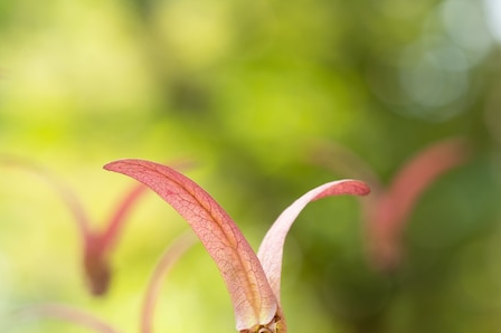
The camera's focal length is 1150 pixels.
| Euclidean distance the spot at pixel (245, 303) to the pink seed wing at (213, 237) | 0.8 inches |
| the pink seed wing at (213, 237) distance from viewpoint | 12.2 inches |
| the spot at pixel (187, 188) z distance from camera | 12.1 inches |
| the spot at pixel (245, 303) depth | 12.2 inches |
